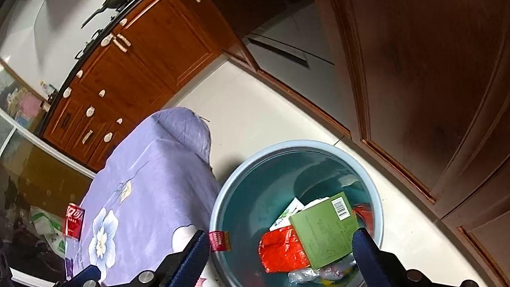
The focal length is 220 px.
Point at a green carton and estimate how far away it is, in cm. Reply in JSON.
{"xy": [325, 230], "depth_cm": 32.4}
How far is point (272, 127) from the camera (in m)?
0.927
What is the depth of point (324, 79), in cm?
52.2
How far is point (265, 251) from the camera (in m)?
0.368
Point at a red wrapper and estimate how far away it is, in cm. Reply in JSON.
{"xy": [281, 251], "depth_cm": 36.9}
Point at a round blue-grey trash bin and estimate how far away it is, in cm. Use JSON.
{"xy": [227, 202], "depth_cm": 31.9}
